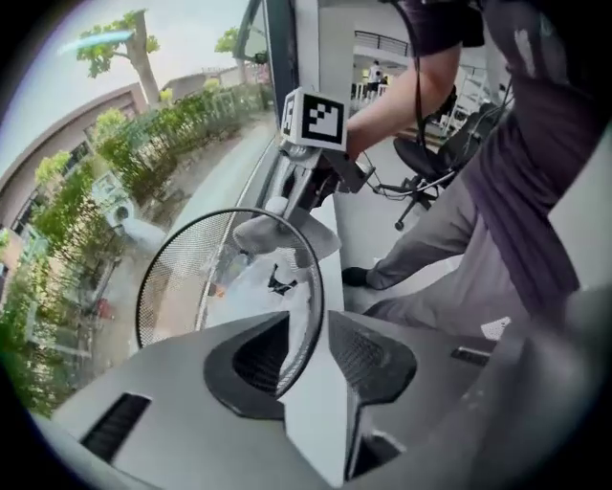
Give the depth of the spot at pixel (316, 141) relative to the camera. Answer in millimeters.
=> about 133 millimeters
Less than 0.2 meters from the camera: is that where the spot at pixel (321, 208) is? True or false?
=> false
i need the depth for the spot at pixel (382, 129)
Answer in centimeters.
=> about 17.7 centimeters
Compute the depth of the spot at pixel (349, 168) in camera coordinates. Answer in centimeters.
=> about 17.3 centimeters
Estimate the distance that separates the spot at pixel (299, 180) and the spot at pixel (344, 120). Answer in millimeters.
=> about 92 millimeters
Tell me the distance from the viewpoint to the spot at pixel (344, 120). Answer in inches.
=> about 5.2 inches
